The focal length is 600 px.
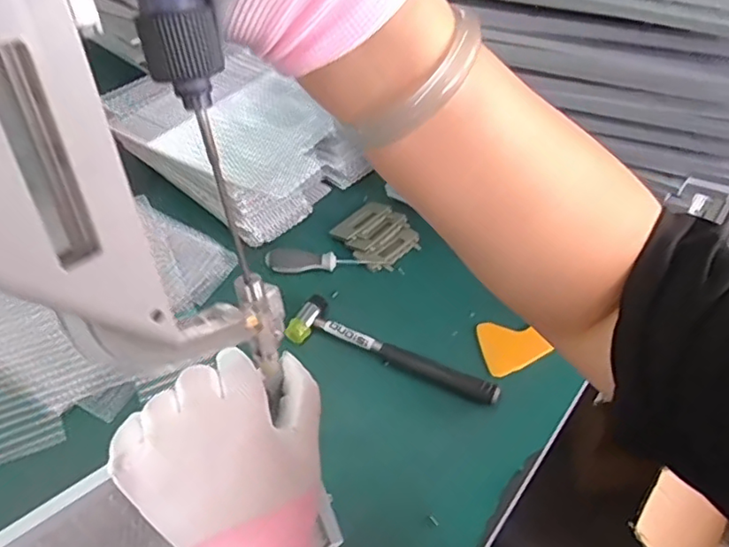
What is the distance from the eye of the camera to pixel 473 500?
1.816ft

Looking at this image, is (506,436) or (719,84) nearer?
(719,84)

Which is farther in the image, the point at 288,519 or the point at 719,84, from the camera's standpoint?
the point at 719,84

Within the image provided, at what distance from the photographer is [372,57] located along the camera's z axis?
23.2cm

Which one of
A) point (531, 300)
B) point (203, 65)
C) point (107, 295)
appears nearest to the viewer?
point (107, 295)

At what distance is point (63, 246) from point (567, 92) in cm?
46.9

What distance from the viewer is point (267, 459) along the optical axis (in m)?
0.33

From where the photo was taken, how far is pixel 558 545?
1.03m

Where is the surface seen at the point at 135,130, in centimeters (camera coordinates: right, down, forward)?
(-30.5, -19.0, 79.7)

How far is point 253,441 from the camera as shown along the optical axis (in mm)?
323

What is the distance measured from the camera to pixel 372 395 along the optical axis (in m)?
0.63

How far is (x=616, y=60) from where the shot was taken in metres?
0.49

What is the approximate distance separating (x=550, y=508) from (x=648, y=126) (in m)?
0.74

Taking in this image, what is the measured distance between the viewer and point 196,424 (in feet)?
1.04

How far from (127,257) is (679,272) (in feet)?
0.80

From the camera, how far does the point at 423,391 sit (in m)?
0.63

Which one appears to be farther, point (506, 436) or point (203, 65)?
point (506, 436)

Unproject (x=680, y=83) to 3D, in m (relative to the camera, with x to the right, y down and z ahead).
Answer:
(0.258, -0.155, 0.483)

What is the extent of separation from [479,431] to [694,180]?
12.51 inches

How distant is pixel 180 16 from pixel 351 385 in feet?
1.57

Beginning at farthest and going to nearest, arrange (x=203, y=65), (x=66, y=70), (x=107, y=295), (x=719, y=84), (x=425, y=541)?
(x=425, y=541), (x=719, y=84), (x=203, y=65), (x=107, y=295), (x=66, y=70)

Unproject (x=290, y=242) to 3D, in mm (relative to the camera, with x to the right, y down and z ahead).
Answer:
(-99, -40, 795)

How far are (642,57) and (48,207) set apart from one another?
464 millimetres
